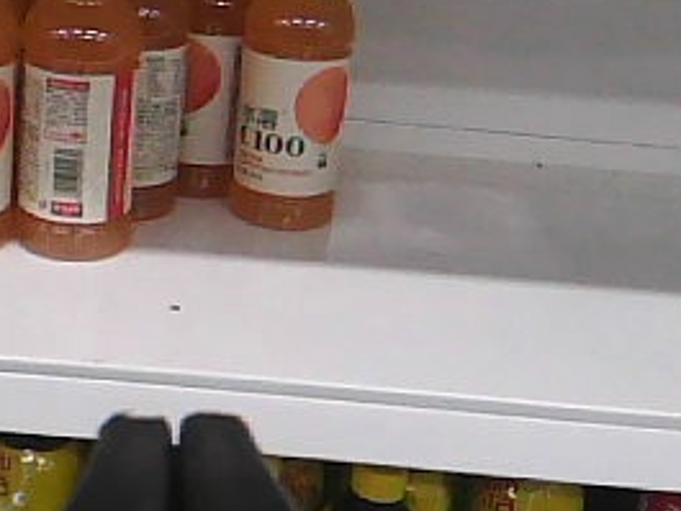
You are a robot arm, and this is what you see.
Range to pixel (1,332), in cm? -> ~59.5 cm
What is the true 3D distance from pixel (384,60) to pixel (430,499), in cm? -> ~30.7 cm
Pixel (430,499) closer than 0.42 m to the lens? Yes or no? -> no
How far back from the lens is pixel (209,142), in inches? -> ~30.1 in
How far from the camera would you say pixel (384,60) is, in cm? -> ~88.5 cm
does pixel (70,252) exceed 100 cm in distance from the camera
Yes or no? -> no
